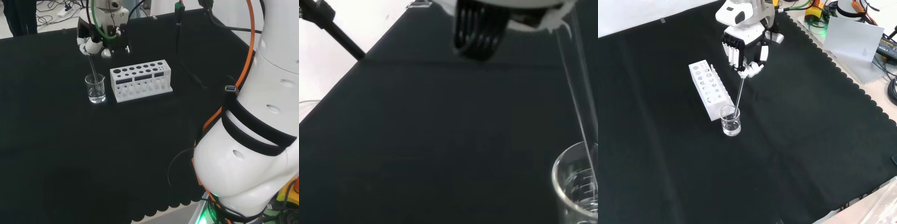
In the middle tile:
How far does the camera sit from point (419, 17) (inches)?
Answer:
28.2 in.
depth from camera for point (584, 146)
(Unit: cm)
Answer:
28.2 cm.
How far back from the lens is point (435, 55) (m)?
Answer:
0.610 m.
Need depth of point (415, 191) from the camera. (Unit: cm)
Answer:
41.6 cm.
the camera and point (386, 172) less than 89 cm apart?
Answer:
Yes.
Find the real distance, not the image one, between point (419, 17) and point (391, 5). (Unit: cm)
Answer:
194.1 cm.
